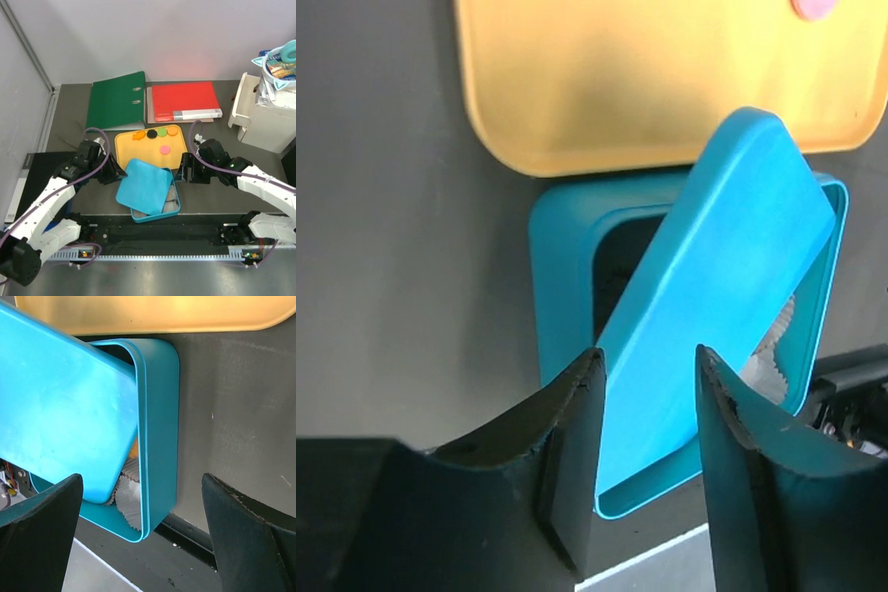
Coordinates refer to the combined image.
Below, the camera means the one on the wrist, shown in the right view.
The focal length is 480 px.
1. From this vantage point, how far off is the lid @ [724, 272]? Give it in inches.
8.2
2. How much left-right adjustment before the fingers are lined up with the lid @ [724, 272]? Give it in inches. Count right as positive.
1.3
